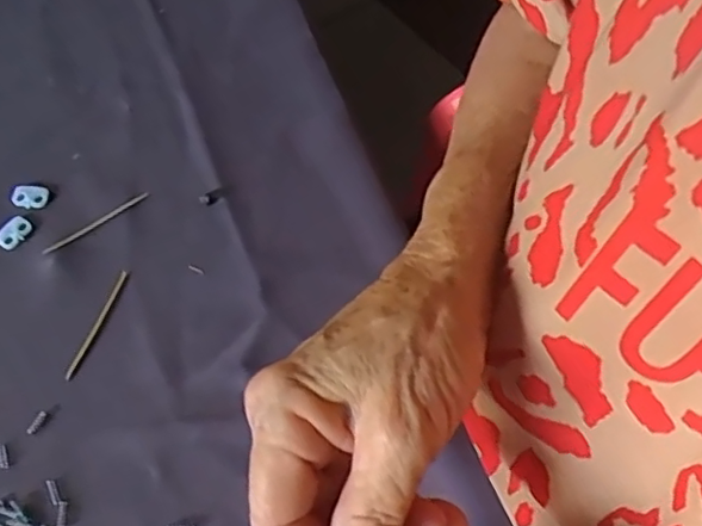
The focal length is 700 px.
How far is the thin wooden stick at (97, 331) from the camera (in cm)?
34.1
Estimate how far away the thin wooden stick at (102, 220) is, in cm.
36.2
